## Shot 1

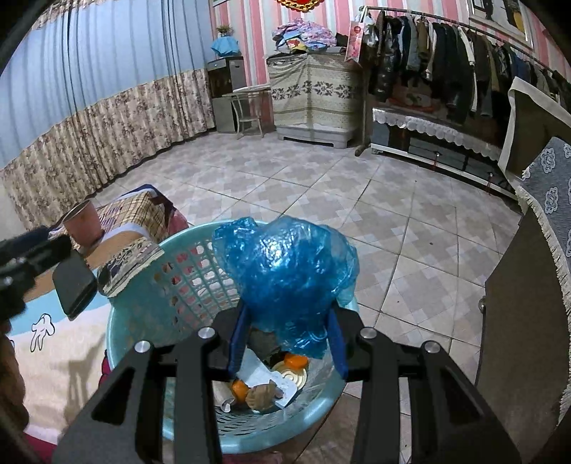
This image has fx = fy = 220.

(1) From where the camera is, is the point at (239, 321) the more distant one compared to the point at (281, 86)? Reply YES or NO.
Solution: NO
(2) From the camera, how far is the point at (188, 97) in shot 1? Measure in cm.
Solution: Approximately 220.6 centimeters.
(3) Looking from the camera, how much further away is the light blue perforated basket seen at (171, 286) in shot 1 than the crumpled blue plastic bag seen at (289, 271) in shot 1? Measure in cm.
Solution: by 16.5 centimeters
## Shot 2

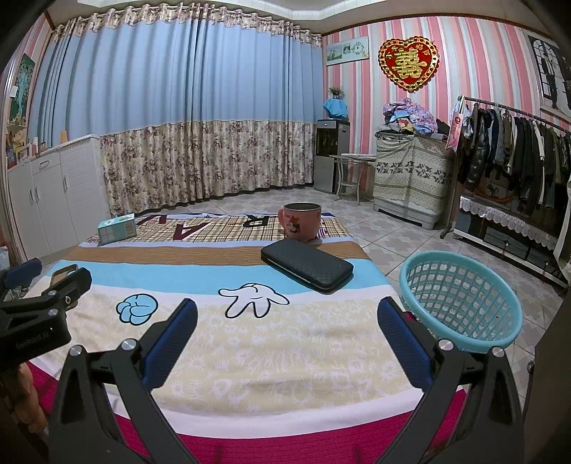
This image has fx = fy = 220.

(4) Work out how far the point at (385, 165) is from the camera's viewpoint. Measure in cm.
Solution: The point at (385, 165) sits about 201.8 centimeters away.
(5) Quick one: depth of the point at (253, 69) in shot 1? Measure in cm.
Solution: 213.8 centimeters or so.
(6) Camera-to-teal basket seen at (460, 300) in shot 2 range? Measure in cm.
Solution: It's roughly 34.5 centimeters from the lens.
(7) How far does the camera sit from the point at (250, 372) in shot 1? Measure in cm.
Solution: It's roughly 30.5 centimeters from the lens.
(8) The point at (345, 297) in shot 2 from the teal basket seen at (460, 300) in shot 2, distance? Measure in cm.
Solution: That's roughly 29.8 centimeters.
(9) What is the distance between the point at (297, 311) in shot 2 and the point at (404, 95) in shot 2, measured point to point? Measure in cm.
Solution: It's about 278.5 centimeters.
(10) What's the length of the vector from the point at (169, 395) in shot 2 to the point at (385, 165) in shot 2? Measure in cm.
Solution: About 235.1 centimeters apart.
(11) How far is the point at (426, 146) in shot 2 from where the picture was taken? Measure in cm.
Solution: Looks like 160.0 centimeters.
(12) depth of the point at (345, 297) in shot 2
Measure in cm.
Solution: Estimated at 29.5 centimeters.
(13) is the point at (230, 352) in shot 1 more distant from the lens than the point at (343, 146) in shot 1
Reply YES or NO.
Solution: NO
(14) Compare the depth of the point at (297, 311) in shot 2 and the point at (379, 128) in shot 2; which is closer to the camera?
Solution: The point at (297, 311) in shot 2 is the nearer one.
